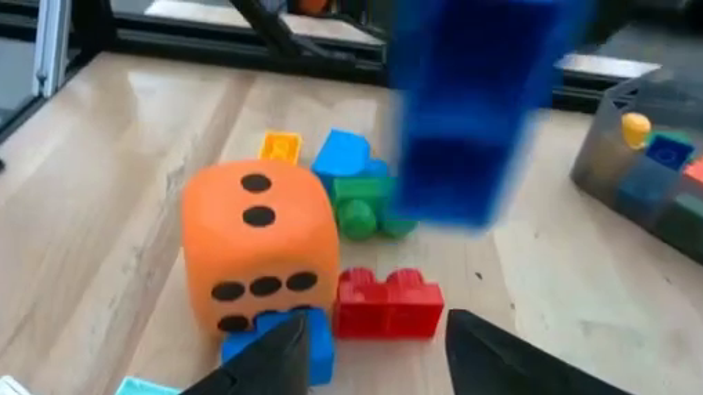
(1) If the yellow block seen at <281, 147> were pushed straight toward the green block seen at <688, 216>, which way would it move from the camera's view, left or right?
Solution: right
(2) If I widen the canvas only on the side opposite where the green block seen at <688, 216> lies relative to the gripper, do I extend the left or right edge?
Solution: left
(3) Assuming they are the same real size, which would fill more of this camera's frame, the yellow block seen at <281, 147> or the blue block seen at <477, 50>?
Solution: the blue block
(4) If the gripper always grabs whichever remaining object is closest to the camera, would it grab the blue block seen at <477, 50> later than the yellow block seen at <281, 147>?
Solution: no
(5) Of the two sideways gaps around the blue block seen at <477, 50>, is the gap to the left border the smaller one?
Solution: no
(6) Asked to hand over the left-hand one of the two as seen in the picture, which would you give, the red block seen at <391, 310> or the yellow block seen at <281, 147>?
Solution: the yellow block
